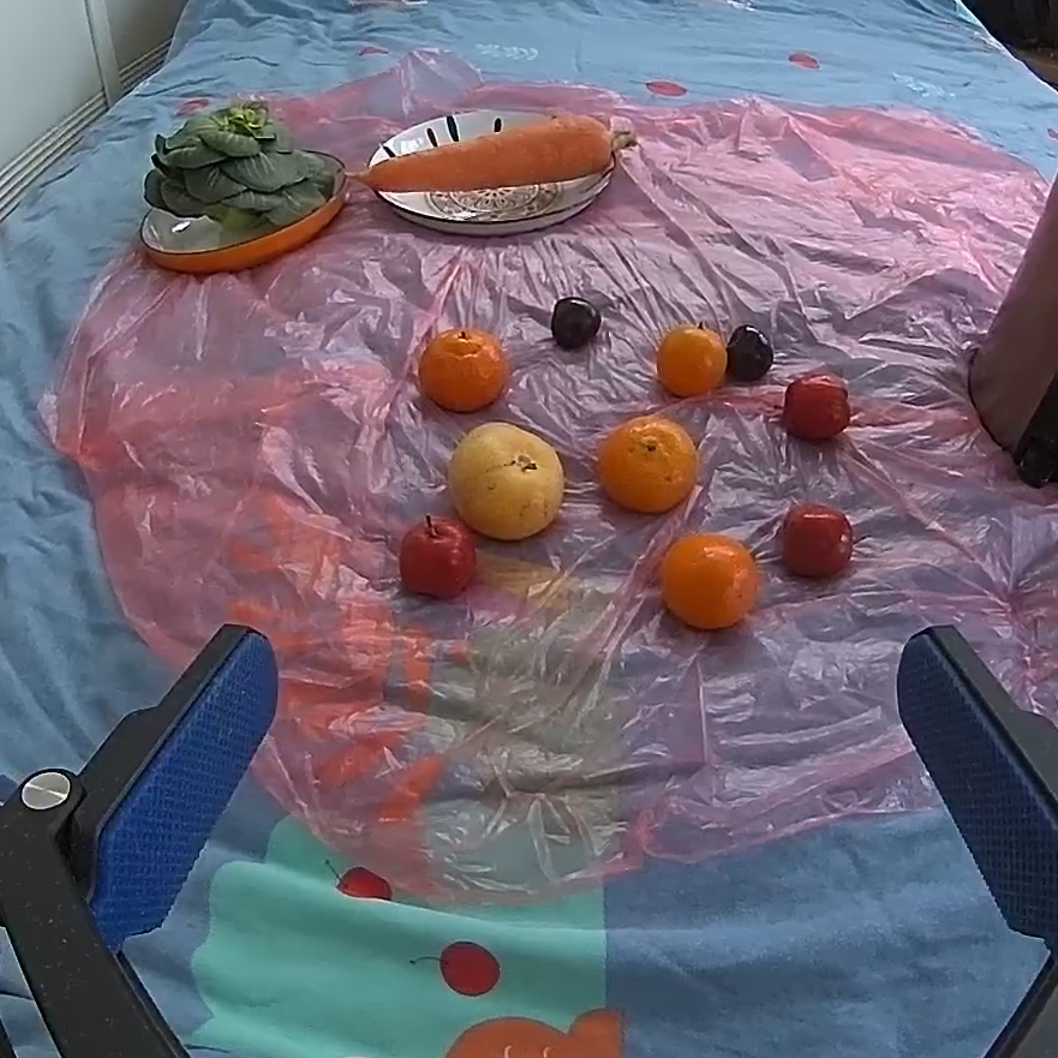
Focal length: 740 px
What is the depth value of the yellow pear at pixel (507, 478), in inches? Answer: 12.3 in.
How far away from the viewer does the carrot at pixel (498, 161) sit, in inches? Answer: Roughly 20.2 in.
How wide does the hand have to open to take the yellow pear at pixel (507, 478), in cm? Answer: Approximately 5.1 cm.
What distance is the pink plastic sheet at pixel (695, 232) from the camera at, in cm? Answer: That's 48.3 cm.
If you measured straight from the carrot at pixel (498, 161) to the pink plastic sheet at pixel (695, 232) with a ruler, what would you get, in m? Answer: roughly 0.154 m
